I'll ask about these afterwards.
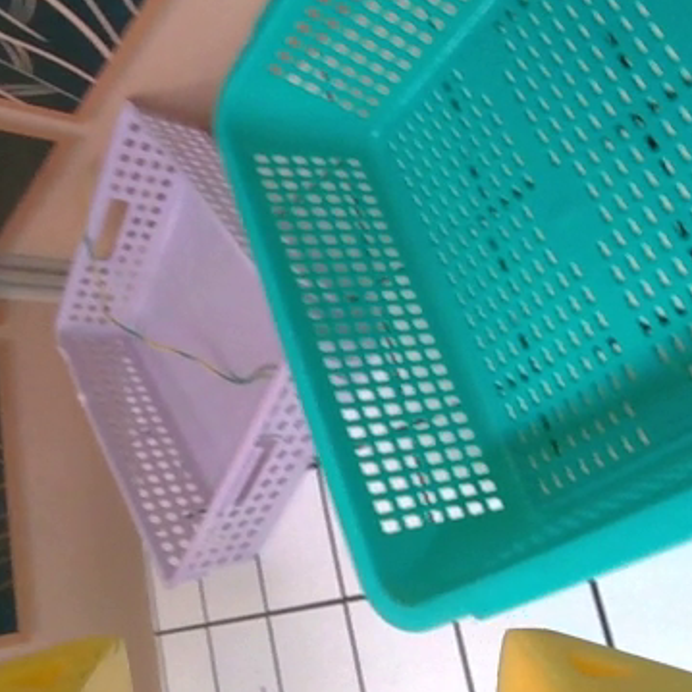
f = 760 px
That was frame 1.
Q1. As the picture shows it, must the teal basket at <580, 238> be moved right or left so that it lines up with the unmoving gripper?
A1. left

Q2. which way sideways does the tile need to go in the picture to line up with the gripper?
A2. left

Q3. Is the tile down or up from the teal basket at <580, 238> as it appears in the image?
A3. down

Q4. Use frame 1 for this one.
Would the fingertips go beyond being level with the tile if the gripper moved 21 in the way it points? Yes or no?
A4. yes

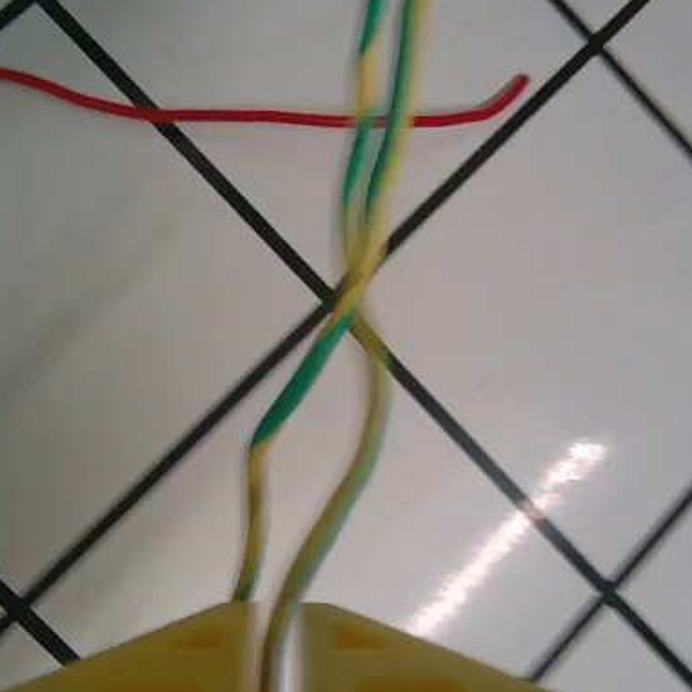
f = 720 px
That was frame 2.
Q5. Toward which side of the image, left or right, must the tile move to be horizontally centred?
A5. left

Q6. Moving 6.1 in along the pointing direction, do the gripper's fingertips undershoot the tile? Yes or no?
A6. no

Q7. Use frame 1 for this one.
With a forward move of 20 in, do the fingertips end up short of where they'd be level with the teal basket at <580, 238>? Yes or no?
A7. no

